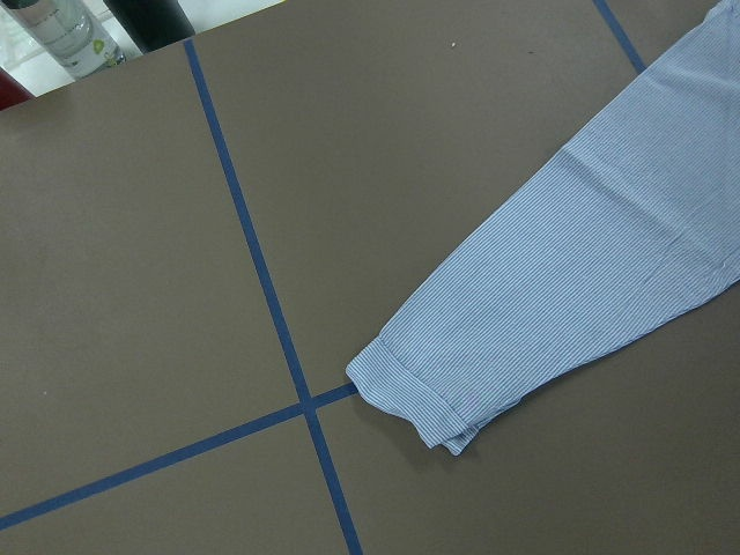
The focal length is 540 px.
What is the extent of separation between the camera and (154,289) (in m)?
0.50

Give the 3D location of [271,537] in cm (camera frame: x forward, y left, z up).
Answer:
(43.7, 8.1, -20.9)

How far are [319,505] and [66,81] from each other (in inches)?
23.45

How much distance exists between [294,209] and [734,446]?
1.377ft

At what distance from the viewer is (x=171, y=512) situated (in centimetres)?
44.8

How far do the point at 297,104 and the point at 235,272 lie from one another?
0.18m

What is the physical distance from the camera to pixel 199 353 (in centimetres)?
48.0

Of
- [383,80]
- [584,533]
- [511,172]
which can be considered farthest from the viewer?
[383,80]

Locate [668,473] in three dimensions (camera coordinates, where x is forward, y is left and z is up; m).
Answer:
(0.423, -0.235, -0.152)

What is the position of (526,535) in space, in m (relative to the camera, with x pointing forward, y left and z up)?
(0.421, -0.122, -0.200)

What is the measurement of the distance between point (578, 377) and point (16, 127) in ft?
1.97

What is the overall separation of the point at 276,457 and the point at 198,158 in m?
0.29

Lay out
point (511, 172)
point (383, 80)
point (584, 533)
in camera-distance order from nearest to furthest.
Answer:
point (584, 533)
point (511, 172)
point (383, 80)

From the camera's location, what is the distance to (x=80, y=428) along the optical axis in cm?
47.2

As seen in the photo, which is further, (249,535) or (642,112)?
(642,112)

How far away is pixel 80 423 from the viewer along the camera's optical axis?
18.63 inches

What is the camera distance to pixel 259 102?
538mm

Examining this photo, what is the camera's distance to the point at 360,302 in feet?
1.57

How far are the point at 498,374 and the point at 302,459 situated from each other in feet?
0.59

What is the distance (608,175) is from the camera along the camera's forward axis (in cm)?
48.3

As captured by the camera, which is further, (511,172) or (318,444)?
(511,172)

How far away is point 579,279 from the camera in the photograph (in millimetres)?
468

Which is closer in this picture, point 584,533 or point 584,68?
point 584,533
